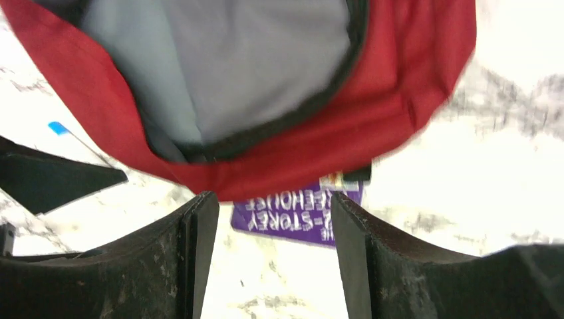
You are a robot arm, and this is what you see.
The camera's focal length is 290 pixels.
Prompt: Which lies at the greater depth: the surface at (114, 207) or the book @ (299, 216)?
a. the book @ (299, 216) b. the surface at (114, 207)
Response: b. the surface at (114, 207)

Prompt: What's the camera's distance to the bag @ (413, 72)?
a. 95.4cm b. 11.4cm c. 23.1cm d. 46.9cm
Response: c. 23.1cm

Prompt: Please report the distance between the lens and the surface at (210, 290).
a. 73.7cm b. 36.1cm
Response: b. 36.1cm

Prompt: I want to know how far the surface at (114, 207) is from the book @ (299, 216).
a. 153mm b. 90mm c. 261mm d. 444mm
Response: c. 261mm

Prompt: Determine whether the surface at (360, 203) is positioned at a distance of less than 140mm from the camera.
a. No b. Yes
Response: a. No

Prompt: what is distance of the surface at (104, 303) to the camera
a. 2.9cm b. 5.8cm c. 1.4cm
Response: b. 5.8cm

